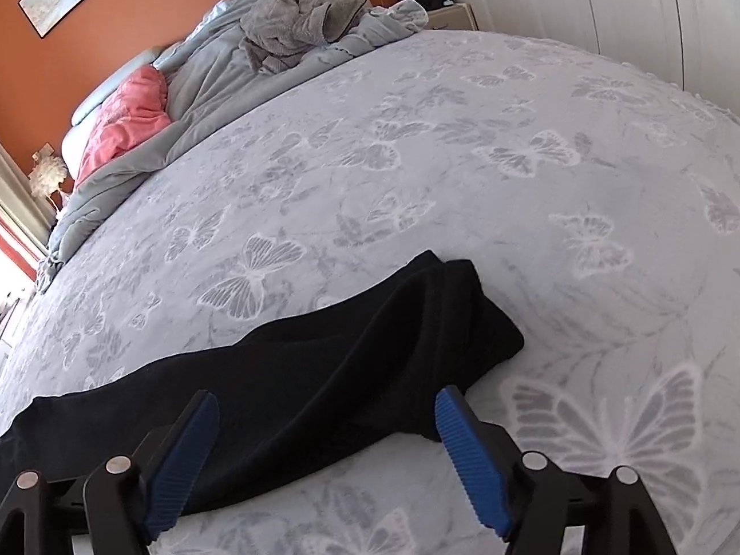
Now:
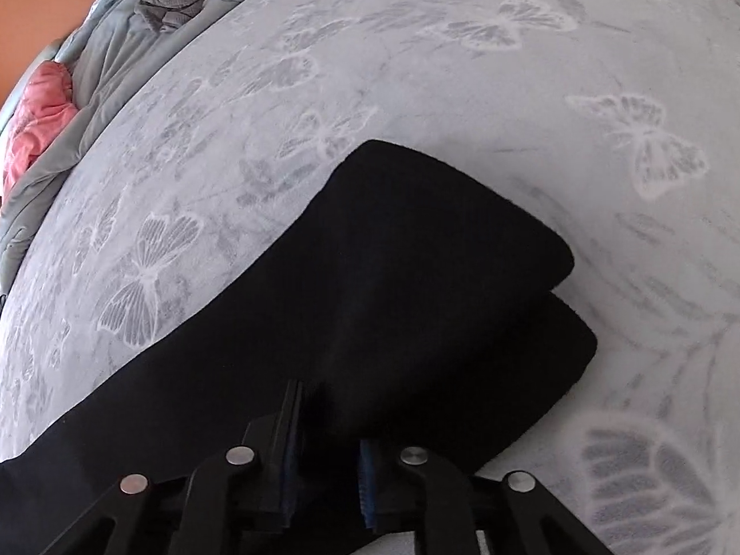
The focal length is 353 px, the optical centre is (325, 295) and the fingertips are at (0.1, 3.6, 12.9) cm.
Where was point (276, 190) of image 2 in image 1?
[363, 240]
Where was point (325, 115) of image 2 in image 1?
[401, 199]
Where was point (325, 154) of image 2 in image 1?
[398, 226]
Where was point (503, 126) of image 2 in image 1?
[505, 228]
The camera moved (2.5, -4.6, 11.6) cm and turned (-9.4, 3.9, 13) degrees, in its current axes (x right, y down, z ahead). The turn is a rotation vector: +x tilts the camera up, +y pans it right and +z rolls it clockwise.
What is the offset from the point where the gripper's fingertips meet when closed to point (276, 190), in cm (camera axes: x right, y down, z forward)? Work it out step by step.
Same point in image 1: (363, 240)
Lens distortion: small
With the camera's turn undone = (363, 240) rotated by (9.4, -3.9, -13) degrees = (320, 175)
Shift in x = 320 - 276 = 44 px
Pixels from centre = 320 - 325 = -5 px
Depth = (focal length × move right - pixels from centre × move ahead) / shift = (353 × 2.5 - (-5) × 11.6) / 44 = (882.5 - (-58)) / 44 = 940.5 / 44 = 21.4 cm
Right of the camera ≈ -3.1 cm
Down from the camera ≈ -6.7 cm
From the fingertips = (right, down, depth) - fingertips = (-3.1, -6.7, 21.4) - (0.1, 3.6, 12.9) = (-3.2, -10.3, 8.5) cm
Would the fingertips close on that exact spot? no
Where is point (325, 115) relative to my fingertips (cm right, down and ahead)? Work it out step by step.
Same point in image 1: (401, 199)
Lens distortion: too large to triangulate
Depth ≈ 21.5 cm
Right of the camera ≈ 0.0 cm
Down from the camera ≈ -12.1 cm
From the fingertips = (right, down, depth) - fingertips = (0.0, -12.1, 21.5) - (0.1, 3.6, 12.9) = (-0.1, -15.7, 8.6) cm
Would the fingertips close on that exact spot? no
